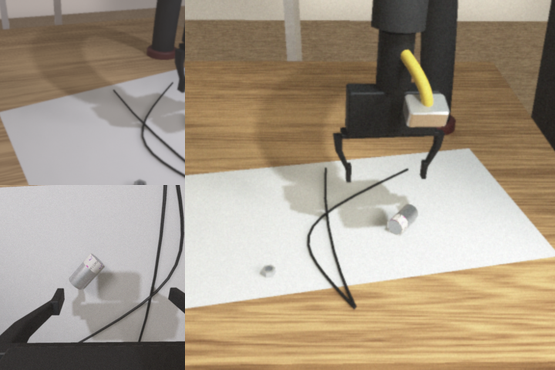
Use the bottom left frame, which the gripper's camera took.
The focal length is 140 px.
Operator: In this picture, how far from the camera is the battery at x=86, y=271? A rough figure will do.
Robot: 7 in
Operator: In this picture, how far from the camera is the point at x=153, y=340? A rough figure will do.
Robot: 11 in
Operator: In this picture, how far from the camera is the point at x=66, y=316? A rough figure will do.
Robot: 10 in
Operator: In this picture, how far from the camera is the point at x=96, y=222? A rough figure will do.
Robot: 7 in
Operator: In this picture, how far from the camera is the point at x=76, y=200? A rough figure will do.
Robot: 7 in
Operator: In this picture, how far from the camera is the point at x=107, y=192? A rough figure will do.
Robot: 7 in
